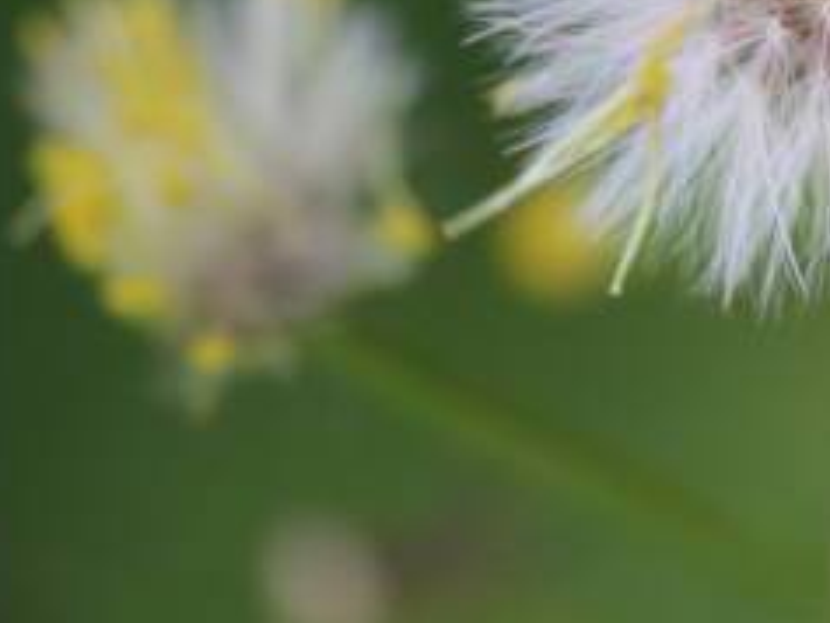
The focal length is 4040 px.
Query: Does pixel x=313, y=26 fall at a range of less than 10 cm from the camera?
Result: No
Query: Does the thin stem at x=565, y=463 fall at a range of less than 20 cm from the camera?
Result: Yes
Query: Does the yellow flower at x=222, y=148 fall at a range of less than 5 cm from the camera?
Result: No
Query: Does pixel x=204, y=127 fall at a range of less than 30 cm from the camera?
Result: Yes
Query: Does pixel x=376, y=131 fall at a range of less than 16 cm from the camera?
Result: Yes
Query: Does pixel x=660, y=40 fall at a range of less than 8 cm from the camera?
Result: No
